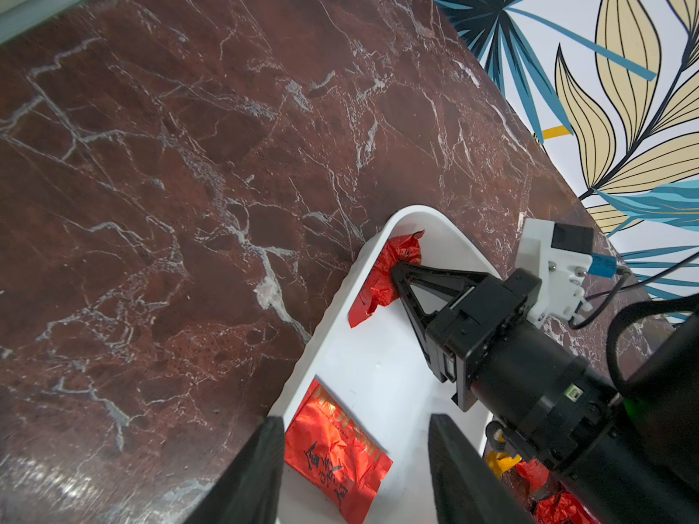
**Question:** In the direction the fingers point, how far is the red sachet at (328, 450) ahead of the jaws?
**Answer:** 7.8 cm.

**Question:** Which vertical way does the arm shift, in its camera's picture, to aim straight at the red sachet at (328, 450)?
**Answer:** Down.

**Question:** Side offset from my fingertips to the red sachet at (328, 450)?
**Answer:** Left: 2.1 cm.

